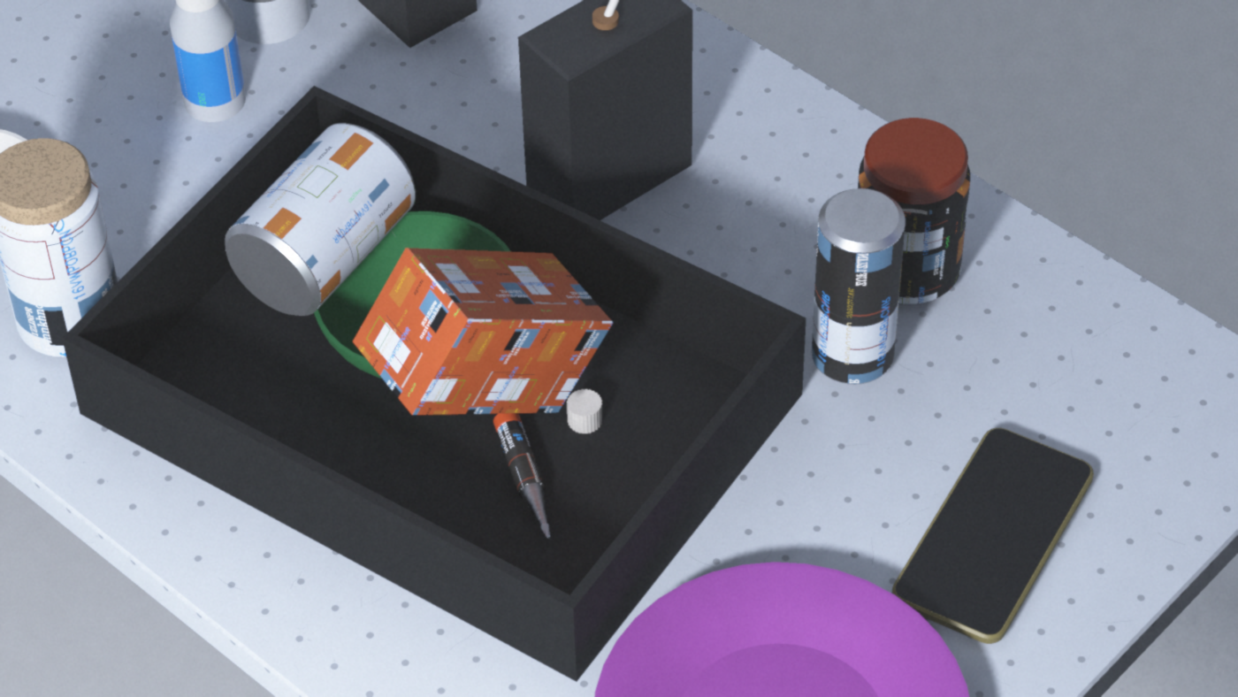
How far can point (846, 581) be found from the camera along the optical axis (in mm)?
1815

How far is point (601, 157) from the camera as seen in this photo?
1989 millimetres

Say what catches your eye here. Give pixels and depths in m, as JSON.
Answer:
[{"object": "cap", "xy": [584, 410], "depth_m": 1.903}, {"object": "can", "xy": [320, 219], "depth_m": 1.879}]

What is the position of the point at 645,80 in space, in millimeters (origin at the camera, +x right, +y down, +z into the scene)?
(17, -173, 1968)

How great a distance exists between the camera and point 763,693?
5.857 feet

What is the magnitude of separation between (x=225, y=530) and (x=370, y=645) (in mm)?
128

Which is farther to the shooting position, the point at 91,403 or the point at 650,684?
the point at 91,403

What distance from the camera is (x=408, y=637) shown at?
181.9 cm

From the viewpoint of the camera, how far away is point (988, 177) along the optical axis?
3.305m

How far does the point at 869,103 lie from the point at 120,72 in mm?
1399

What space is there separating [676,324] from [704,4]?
158.3 cm

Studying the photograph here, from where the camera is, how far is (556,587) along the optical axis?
1838 mm

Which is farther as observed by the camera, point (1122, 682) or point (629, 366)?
point (1122, 682)

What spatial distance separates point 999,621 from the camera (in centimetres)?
181.0

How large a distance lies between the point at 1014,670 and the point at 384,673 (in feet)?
1.226

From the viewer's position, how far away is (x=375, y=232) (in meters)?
1.911

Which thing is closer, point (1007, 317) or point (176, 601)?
point (176, 601)

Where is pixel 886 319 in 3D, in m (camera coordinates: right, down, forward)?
(0.167, -0.018, 1.897)
